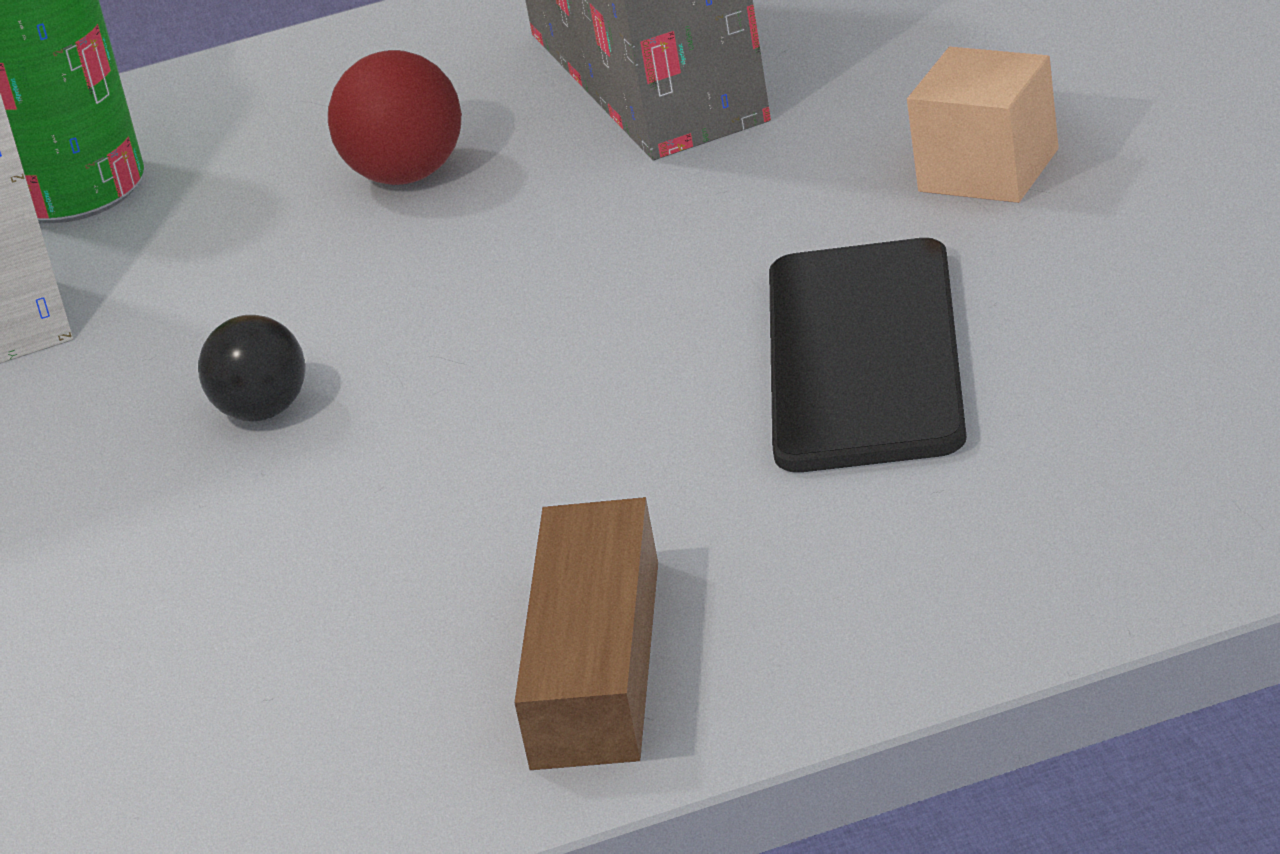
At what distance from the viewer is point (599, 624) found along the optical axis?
1.11m

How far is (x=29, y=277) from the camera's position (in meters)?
1.36

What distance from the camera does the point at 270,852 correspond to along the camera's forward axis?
1084mm

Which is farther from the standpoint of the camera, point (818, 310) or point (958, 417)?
point (818, 310)

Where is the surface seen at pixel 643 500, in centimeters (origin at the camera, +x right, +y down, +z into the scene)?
(0.1, 2.6, 116.8)

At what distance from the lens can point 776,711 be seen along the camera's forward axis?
110.4cm

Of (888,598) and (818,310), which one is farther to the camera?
(818,310)

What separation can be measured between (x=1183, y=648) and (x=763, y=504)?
7.10 inches

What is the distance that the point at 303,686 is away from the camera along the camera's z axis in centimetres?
115.7

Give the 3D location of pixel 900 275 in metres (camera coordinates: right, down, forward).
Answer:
(0.105, -0.061, 1.310)

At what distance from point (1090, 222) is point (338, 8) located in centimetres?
225.4

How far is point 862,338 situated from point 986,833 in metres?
1.03

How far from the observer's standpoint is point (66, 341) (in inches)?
54.53

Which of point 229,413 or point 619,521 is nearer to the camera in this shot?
point 619,521

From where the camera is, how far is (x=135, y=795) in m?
1.12

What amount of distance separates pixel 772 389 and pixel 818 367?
21 mm

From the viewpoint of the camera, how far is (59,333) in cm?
138.2
